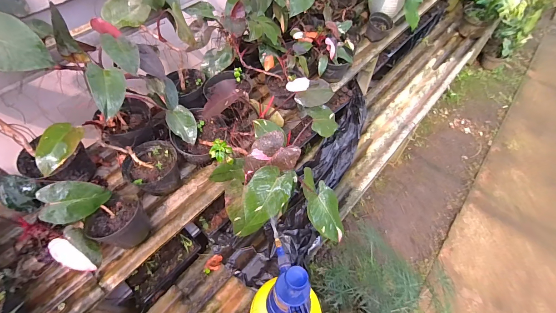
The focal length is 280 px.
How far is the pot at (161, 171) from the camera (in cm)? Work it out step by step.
Opposite edges: (121, 168), (179, 168)
Real span ≈ 20.0 cm
Span in pixels = 179 − 121 = 58 px
Depth = focal length × real span ÷ span in pixels = 280 × 20.0 ÷ 58 = 96.6 cm
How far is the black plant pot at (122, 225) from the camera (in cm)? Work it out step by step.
Opposite edges: (84, 222), (151, 222)
Real span ≈ 20.7 cm
Span in pixels = 151 − 84 = 67 px
Depth = focal length × real span ÷ span in pixels = 280 × 20.7 ÷ 67 = 86.5 cm
